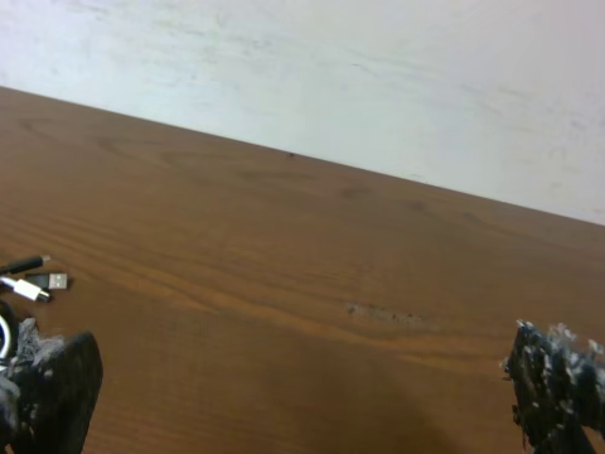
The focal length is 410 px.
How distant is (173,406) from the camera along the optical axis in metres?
0.252

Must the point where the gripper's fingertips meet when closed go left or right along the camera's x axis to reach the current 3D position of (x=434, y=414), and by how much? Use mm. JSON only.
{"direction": "right", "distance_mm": 92}

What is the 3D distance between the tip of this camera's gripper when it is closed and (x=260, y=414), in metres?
0.186

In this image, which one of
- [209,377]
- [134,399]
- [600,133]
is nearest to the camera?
[134,399]

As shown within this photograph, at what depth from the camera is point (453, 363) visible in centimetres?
32.3

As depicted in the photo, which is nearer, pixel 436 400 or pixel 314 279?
pixel 436 400

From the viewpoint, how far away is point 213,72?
558mm

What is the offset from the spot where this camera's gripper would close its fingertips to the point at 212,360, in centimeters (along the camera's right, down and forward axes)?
(-6.1, 5.9, 19.0)

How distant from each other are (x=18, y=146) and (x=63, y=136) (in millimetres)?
56

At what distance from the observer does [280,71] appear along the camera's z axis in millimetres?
546

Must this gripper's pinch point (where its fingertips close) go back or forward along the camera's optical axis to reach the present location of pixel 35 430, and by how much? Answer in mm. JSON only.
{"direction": "back", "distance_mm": 24}

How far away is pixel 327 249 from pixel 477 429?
0.676ft

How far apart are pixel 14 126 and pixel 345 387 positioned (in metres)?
0.526

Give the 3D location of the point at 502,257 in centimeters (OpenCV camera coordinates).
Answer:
(22.9, 3.5, 47.1)

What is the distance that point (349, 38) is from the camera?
0.517m

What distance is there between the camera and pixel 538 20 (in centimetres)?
48.8

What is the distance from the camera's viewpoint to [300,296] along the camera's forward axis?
0.356 m

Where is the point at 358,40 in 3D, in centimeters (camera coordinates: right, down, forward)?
(7.1, -23.6, 51.8)

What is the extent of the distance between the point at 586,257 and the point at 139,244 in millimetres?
521

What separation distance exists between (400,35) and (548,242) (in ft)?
1.057

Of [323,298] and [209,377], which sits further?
[323,298]

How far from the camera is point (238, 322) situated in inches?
12.54

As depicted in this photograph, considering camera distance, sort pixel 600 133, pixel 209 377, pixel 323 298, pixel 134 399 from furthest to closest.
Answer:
1. pixel 600 133
2. pixel 323 298
3. pixel 209 377
4. pixel 134 399

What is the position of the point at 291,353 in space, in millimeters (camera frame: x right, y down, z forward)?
(-8, 94, 303)

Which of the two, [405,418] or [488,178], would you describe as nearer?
[405,418]

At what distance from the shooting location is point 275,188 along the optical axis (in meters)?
0.508

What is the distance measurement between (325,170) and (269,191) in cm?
11.4
